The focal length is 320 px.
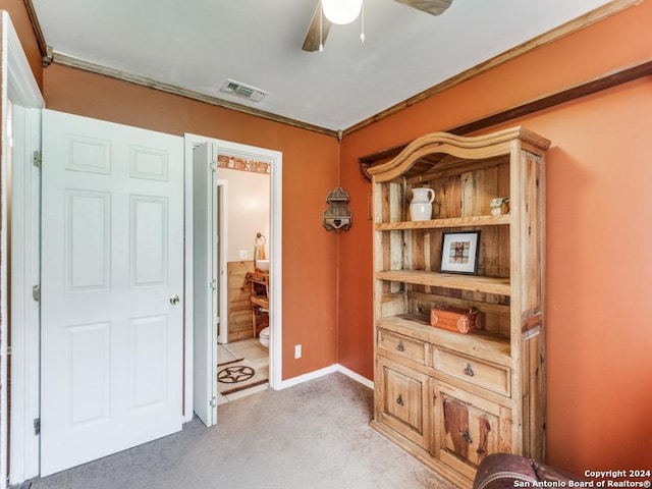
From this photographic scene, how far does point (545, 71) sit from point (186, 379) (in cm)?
308

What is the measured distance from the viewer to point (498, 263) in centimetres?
199

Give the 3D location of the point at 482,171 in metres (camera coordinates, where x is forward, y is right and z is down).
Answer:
(2.09, 1.03, -0.48)

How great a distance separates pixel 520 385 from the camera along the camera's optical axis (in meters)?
1.58

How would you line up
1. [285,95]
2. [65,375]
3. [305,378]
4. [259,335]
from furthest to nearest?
1. [259,335]
2. [305,378]
3. [285,95]
4. [65,375]

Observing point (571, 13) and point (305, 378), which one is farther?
point (305, 378)

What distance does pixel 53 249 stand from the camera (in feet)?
6.08

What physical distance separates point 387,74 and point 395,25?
20.0 inches

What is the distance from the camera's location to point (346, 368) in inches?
127

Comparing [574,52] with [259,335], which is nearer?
[574,52]

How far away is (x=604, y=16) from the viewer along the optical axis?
156 cm

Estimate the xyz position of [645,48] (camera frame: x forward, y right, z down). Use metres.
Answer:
(1.47, 1.49, -0.91)

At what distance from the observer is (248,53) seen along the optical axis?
195 centimetres

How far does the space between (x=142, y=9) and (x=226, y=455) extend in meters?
2.58

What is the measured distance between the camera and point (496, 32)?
1752mm

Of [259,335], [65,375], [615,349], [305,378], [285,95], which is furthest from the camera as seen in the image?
[259,335]

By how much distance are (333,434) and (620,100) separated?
2577mm

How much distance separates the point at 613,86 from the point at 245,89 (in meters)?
2.22

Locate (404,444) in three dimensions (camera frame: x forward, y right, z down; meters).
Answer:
(2.08, 0.52, 1.32)

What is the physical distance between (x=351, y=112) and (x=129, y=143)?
69.9 inches

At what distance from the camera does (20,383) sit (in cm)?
175

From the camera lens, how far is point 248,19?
5.41ft

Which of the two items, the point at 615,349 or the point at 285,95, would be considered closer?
the point at 615,349
